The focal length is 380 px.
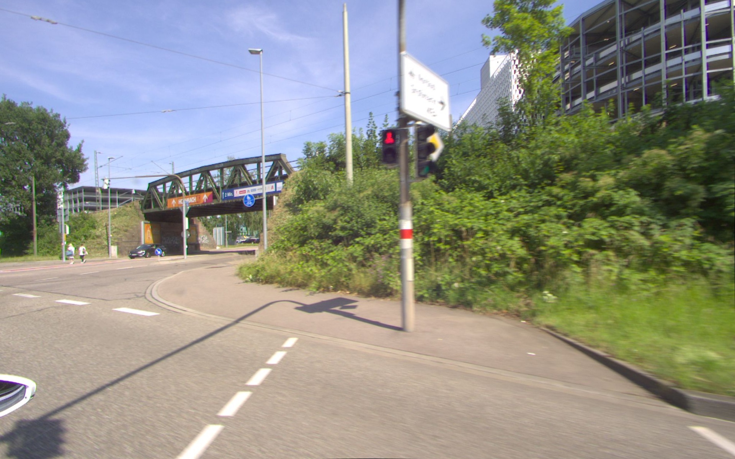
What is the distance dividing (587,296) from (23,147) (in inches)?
2145

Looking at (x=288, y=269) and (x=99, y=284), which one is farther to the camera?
(x=99, y=284)

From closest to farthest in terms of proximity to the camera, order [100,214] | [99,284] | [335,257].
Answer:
[335,257] → [99,284] → [100,214]

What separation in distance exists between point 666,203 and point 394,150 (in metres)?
6.74

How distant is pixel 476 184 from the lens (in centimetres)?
1409

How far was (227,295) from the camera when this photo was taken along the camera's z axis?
32.4 feet

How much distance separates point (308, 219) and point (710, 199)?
10.5 m

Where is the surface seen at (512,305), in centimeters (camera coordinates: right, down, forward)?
(281, 128, 728)

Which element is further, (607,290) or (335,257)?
(335,257)

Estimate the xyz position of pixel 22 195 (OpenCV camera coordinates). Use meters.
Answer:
(-37.34, -4.27, 40.67)

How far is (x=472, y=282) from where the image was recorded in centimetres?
824

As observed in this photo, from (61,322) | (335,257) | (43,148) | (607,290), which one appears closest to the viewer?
(607,290)

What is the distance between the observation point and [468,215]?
9253 mm

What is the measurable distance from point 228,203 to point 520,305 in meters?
39.5

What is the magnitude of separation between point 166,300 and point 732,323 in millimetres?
10858

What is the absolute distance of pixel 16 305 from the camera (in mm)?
9161

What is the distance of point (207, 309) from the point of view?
825 centimetres

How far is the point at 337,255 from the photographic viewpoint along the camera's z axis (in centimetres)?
1048

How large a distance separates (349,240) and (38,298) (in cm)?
864

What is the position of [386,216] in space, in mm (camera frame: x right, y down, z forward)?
(558, -597, 11516)

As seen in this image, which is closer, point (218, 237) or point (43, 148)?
point (43, 148)

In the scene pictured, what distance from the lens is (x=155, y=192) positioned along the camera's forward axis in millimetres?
45882

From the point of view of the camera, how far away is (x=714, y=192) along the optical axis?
7.64 m
